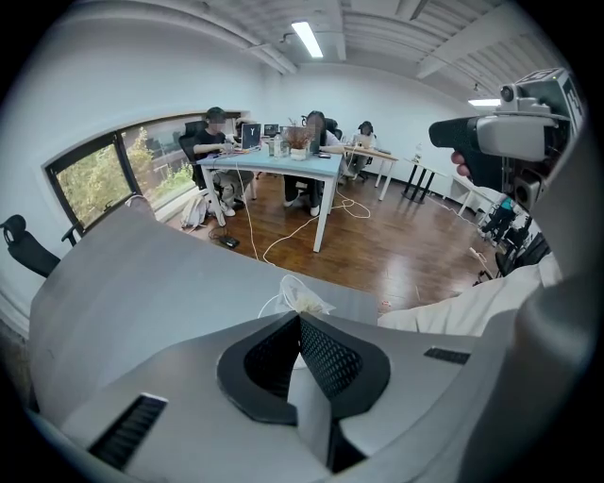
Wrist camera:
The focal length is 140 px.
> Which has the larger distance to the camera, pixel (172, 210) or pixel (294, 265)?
Pixel (172, 210).
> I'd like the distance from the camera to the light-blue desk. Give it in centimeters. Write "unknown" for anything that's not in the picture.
Approx. 91.3 centimeters.
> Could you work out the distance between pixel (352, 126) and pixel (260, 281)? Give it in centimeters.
Approx. 414.3 centimeters.
